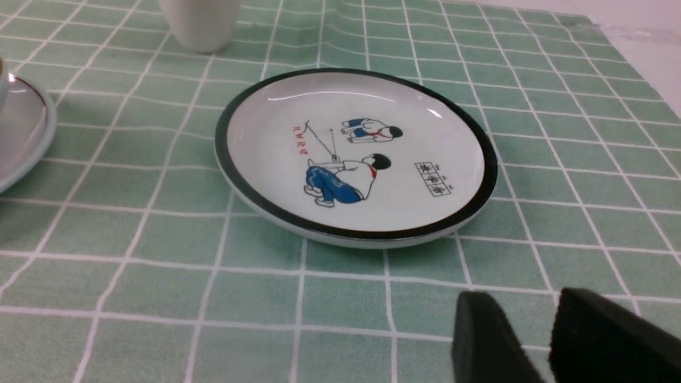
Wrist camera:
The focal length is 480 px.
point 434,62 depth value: 49 cm
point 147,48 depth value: 44 cm
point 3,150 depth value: 30 cm
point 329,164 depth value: 34 cm
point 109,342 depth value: 23 cm
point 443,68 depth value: 48 cm
